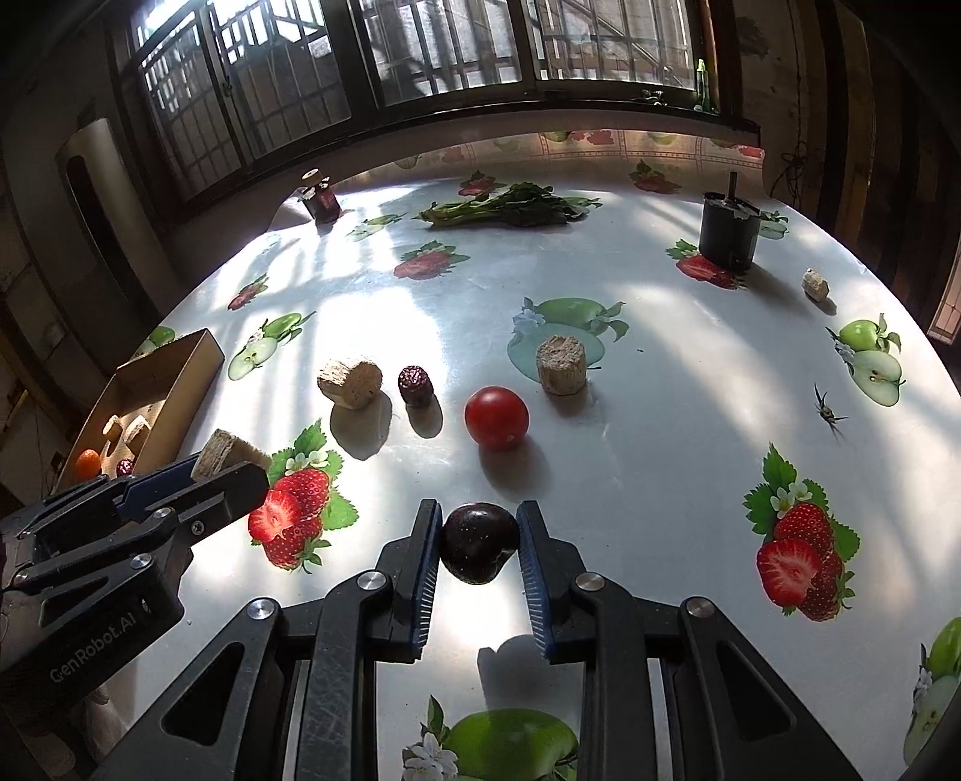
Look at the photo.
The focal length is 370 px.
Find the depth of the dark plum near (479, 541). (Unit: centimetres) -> Depth: 10.5 centimetres.
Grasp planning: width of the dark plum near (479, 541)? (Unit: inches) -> Somewhere near 0.9 inches.
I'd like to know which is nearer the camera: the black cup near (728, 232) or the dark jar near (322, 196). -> The black cup is nearer the lens.
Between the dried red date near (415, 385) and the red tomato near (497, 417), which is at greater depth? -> The dried red date sits farther back.
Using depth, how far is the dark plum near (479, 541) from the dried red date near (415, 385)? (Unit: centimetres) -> 11.5 centimetres
